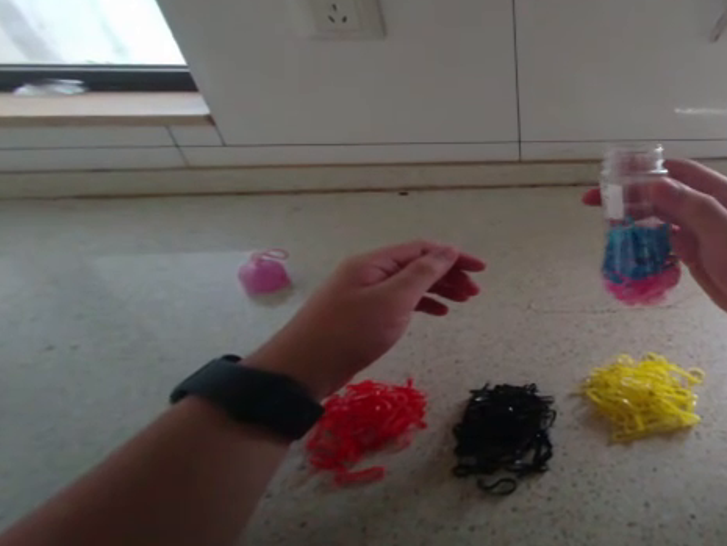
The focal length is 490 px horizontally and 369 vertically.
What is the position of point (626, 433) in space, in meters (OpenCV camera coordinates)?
(0.155, 0.135, 0.282)

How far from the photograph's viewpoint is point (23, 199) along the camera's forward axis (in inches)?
33.45

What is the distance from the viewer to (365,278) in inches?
12.33

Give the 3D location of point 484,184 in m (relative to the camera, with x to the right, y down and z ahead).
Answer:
(0.155, -0.159, 0.658)

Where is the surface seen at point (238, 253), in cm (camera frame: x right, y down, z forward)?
(-11.4, -3.0, 59.5)

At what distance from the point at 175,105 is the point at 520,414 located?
0.69 meters

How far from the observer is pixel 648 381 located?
0.30 meters

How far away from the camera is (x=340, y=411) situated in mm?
354

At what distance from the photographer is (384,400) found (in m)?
0.35

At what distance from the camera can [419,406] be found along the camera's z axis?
1.145 feet

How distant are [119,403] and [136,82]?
65.7cm

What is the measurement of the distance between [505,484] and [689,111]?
558mm

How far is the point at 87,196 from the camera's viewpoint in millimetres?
827

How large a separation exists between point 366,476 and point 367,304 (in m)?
0.13

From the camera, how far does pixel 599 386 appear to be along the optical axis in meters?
0.31

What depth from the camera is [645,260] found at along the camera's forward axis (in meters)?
0.24

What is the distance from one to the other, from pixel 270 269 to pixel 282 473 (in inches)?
9.29

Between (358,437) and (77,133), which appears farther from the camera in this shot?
(77,133)

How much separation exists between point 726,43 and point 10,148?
881mm
